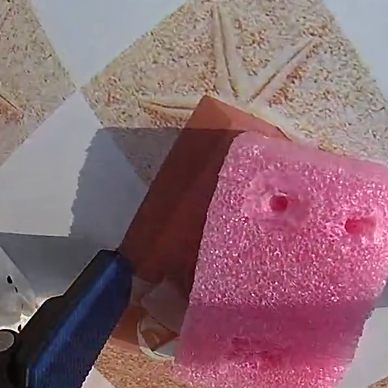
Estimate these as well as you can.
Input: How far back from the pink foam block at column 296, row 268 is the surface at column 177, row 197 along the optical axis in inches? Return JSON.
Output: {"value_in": 0.8}
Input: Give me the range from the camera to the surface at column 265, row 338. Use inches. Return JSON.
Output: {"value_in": 3.6}
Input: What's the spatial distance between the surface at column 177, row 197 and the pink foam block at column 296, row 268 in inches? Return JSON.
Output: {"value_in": 1.5}
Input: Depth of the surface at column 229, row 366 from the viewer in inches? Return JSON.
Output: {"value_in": 3.8}
